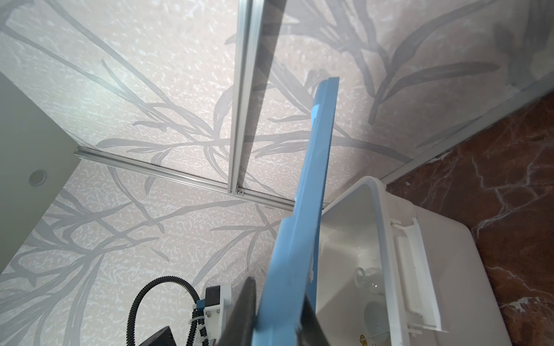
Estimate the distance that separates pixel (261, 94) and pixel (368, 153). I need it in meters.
0.284 metres.
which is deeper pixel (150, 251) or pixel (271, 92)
Pixel (150, 251).
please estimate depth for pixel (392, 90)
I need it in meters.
0.327 metres.
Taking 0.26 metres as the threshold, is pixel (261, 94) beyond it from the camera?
Yes.
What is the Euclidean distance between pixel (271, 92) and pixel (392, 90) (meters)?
0.209 metres.
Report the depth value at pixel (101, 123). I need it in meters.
0.557 metres.
